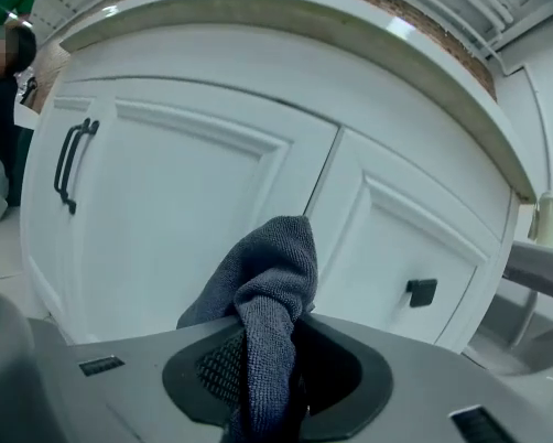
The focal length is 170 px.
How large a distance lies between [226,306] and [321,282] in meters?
0.079

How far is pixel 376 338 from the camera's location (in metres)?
0.059

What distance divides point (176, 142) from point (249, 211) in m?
0.095

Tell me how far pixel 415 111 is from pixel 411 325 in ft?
0.750

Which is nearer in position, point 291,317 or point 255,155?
point 291,317

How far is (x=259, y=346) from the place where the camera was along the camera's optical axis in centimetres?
7.1

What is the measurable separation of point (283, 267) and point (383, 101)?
0.170m

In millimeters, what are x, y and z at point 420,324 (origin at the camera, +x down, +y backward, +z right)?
(119, -135, 166)

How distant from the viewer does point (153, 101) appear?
0.424 feet

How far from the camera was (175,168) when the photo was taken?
5.32 inches

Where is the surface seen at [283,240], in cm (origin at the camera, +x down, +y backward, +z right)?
(1.2, -9.9, 0.4)

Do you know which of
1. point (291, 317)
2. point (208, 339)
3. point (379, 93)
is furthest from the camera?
point (379, 93)

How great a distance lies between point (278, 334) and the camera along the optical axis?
76 millimetres

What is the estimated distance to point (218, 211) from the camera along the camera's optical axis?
0.136 m

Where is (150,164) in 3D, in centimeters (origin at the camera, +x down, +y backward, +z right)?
(-5.6, -13.6, -12.3)

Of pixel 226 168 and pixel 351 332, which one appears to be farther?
pixel 226 168

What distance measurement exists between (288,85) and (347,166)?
89mm

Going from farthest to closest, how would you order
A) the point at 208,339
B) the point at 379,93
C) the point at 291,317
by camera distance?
the point at 379,93 → the point at 291,317 → the point at 208,339

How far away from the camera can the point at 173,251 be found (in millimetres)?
141

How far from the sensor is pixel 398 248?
5.09 inches

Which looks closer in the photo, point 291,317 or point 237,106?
point 291,317

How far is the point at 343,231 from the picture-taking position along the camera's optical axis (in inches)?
5.11
